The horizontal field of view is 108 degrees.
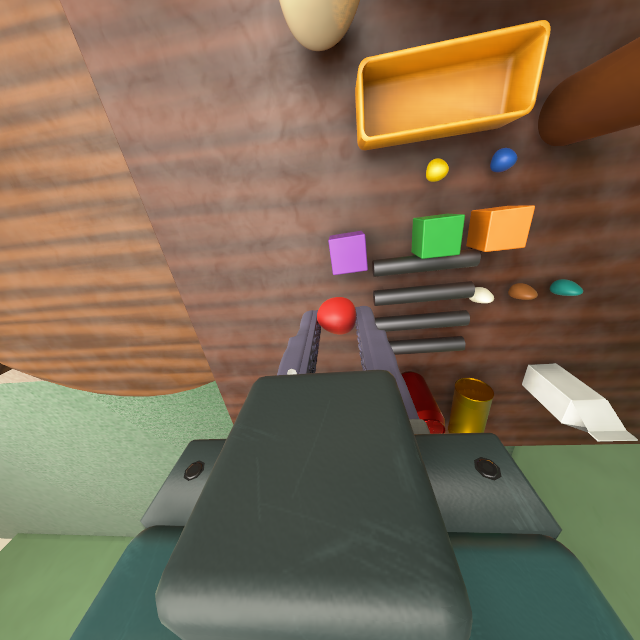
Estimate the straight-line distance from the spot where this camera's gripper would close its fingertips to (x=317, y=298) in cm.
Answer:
23.8

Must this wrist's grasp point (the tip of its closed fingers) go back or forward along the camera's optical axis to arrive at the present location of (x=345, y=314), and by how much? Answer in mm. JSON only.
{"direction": "back", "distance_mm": 26}

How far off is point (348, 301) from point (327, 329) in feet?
0.074

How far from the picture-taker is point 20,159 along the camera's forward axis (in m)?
0.379

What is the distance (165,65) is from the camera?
28.3 cm

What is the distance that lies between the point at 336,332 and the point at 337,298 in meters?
0.022

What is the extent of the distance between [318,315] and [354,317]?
0.076ft

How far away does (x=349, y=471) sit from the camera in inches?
1.21

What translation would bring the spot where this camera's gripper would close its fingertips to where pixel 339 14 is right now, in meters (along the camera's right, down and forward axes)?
(0.004, -0.265, 0.033)

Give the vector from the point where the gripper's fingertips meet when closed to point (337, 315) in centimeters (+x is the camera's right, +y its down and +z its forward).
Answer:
(-0.2, -0.2, -2.7)

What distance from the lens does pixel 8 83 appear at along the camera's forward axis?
336 mm

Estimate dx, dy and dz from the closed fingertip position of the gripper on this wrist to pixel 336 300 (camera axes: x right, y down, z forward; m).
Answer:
(-0.002, -0.012, -0.021)

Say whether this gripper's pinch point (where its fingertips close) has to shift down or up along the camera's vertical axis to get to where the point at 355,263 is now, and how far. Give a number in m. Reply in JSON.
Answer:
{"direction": "up", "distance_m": 0.078}

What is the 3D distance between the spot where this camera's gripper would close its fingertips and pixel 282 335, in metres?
0.288

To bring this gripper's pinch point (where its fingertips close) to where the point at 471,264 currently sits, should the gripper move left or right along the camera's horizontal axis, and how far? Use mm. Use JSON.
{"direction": "right", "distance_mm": 209}

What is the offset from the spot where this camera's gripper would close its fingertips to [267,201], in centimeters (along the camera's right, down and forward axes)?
(-9.1, -17.5, 17.3)

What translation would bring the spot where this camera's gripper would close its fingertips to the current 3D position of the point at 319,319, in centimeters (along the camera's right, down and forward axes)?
(-1.3, 0.1, -2.1)

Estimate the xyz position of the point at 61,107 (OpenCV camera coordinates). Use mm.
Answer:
(-387, -318, 344)

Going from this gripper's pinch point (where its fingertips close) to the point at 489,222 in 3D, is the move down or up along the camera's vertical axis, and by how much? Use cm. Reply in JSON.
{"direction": "up", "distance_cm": 12.2}

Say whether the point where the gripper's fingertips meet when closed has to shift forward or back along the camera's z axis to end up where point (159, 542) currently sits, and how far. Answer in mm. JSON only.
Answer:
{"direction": "back", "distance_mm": 124}
